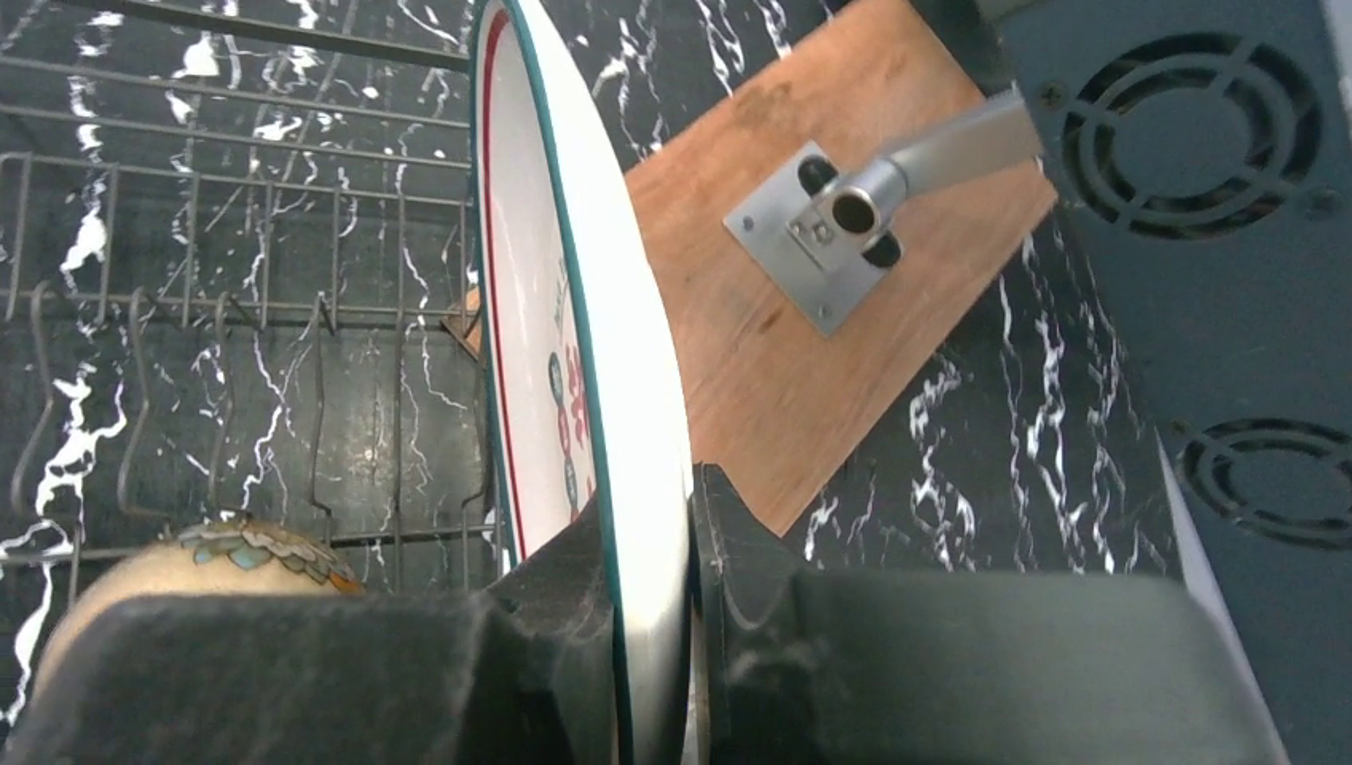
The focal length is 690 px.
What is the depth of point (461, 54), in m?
0.406
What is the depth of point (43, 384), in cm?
30.1
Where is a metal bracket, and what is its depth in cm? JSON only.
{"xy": [809, 255], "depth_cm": 44.7}
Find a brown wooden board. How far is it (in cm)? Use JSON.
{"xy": [791, 391], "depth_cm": 42.7}
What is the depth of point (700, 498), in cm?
11.8
